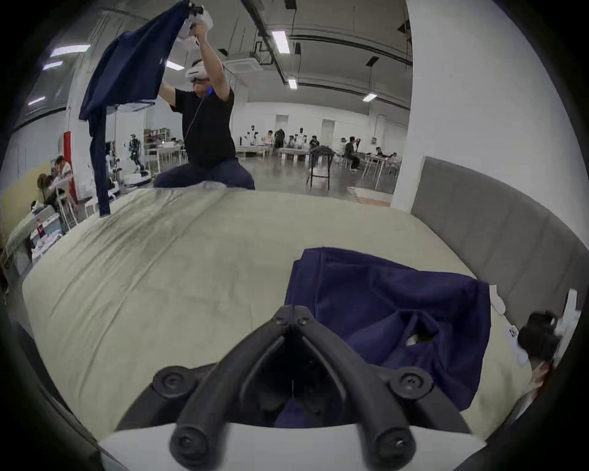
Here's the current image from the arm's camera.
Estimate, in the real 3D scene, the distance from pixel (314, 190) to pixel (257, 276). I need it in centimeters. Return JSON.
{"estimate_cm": 278.2}
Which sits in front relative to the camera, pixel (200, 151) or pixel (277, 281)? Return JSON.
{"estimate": "pixel (277, 281)"}
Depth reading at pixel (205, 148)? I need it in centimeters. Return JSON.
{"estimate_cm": 100.1}
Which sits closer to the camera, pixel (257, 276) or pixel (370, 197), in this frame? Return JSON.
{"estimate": "pixel (257, 276)"}
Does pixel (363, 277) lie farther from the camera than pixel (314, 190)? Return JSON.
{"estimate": false}
